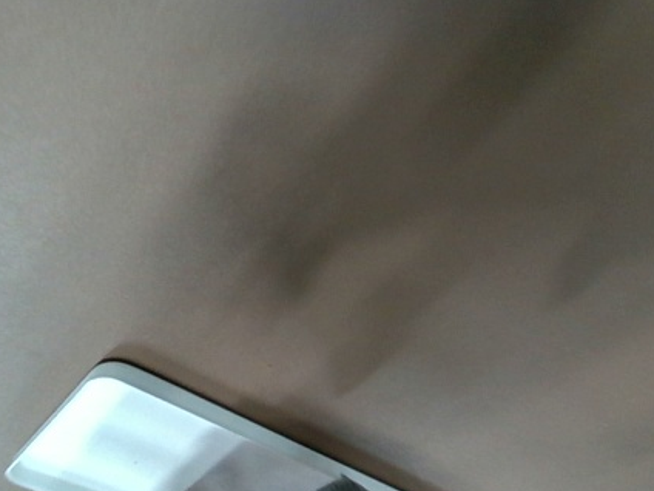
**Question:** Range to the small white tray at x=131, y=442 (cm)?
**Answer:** 27.4 cm, roughly.

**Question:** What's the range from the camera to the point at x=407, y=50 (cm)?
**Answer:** The camera is 15.9 cm from the point at x=407, y=50.

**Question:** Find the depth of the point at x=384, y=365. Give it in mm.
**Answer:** The depth is 236 mm.

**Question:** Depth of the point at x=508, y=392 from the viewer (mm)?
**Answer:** The depth is 243 mm.

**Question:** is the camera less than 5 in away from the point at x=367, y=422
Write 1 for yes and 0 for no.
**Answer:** 0

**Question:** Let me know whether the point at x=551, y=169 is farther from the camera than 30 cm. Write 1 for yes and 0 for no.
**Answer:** 0

